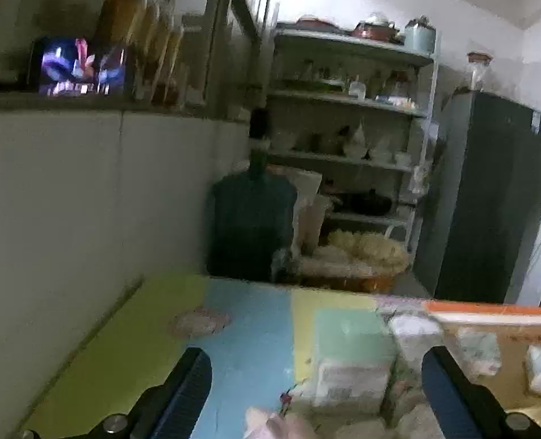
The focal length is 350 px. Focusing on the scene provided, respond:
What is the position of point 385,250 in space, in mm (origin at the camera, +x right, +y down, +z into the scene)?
(450, 121, 1323)

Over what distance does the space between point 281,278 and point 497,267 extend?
1.66 meters

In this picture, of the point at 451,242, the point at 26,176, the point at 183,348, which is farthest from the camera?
the point at 451,242

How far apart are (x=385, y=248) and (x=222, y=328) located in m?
1.05

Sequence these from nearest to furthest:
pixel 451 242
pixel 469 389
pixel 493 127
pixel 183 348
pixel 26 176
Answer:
pixel 469 389 < pixel 26 176 < pixel 183 348 < pixel 493 127 < pixel 451 242

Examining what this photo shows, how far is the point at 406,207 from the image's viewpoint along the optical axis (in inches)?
81.23

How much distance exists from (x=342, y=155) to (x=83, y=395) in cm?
192.4

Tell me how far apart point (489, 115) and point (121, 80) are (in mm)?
1926

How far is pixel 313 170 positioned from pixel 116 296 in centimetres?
187.3

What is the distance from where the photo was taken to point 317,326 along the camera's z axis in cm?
31.3

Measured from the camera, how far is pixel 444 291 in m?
1.96

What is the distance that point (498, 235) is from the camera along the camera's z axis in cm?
185.1

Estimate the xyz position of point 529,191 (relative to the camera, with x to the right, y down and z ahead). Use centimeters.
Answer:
(161.1, -22.6, 176.2)

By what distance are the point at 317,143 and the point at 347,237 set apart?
760mm

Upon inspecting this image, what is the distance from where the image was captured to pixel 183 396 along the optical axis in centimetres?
8.6

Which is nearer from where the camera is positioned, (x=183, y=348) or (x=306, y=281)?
(x=183, y=348)

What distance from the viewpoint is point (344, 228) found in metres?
2.13

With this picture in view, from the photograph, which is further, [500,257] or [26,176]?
[500,257]

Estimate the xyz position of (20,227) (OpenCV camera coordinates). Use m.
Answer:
(-0.229, -0.001, 0.258)

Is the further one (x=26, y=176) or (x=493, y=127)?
(x=493, y=127)

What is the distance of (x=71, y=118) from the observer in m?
0.32

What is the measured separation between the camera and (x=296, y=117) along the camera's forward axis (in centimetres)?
215.1

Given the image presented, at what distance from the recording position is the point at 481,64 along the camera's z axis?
1.86 metres
